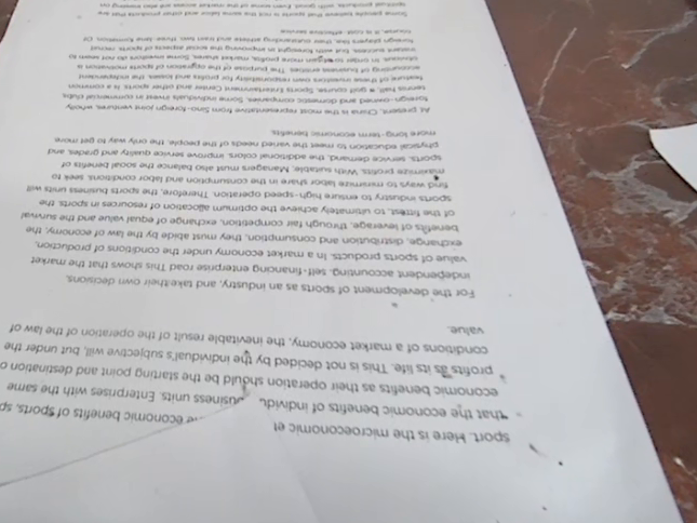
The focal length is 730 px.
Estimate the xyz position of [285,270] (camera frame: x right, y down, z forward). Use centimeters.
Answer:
(-2.2, 0.2, 23.3)

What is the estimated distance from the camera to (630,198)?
275 mm

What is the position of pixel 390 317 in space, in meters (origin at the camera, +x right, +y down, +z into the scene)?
(0.010, 0.015, 0.227)

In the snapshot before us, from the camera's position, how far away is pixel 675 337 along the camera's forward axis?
0.239 meters

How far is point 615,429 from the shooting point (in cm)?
21.2

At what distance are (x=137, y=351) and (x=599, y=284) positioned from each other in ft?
0.462

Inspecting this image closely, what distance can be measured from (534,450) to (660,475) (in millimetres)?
28

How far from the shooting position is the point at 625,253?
0.846 ft

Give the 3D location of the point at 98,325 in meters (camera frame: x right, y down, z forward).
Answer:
(-0.075, 0.018, 0.209)

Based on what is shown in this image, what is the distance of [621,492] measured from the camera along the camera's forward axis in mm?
200

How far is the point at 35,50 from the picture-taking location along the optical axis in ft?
0.949

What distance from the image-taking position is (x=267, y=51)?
0.306m

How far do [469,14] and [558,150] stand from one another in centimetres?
8.2

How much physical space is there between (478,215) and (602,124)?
0.231ft

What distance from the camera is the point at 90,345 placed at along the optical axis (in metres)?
0.204

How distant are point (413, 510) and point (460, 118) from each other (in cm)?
14.8

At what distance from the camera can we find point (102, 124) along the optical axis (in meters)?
0.266

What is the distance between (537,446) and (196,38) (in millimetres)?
201
